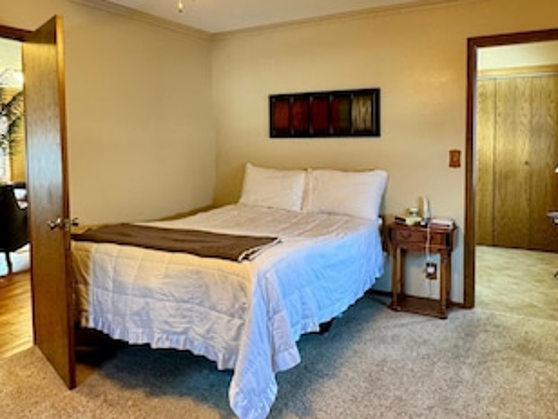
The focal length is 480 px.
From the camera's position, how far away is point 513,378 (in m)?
2.78

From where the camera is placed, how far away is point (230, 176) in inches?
191

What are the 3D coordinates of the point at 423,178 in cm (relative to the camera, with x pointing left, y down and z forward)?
(-116, -27, 392)

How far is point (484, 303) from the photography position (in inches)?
155

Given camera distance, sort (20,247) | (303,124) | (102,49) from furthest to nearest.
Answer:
1. (20,247)
2. (303,124)
3. (102,49)

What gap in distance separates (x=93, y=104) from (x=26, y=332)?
1.70 m

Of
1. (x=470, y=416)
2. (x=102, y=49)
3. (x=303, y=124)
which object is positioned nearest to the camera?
(x=470, y=416)

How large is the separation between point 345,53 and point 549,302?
2.60 m

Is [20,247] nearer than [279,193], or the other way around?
[279,193]

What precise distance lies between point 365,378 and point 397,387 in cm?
19

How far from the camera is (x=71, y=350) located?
105 inches

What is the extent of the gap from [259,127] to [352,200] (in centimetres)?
129

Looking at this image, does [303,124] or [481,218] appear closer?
[303,124]

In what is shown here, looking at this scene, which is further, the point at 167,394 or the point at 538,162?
the point at 538,162

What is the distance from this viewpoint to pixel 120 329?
2755 mm

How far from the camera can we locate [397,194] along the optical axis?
404 cm

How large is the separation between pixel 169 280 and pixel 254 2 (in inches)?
89.0

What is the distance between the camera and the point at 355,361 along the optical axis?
3.01 metres

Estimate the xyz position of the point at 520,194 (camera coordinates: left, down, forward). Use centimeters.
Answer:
(-274, -20, 553)

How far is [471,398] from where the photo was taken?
8.51ft

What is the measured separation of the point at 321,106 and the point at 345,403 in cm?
253

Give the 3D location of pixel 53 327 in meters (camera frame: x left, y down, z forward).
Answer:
(1.31, 0.67, 2.89)

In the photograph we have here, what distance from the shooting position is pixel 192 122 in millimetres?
4574
